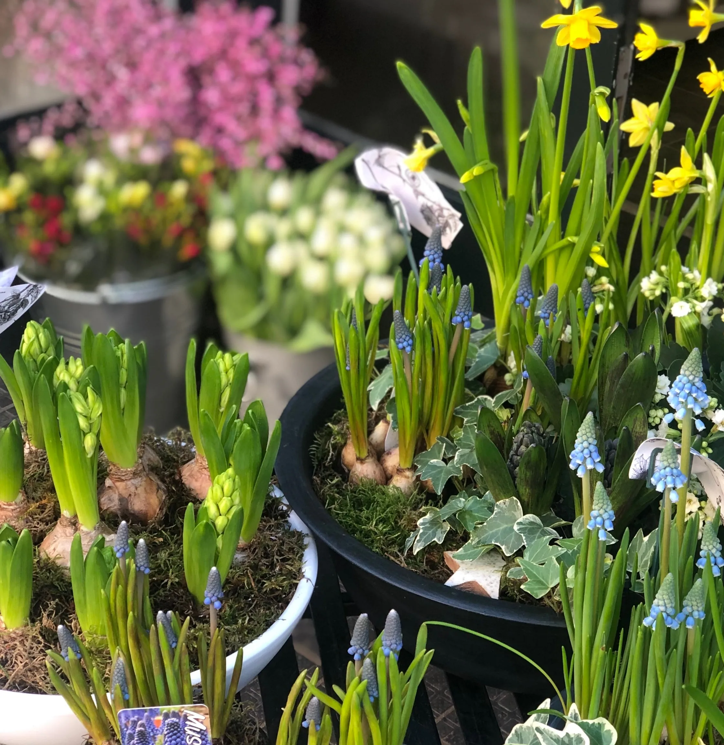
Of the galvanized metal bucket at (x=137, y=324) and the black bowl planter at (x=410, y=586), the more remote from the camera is the galvanized metal bucket.
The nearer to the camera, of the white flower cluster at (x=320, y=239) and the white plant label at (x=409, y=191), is the white plant label.
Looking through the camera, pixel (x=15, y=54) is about 1.89 meters away.
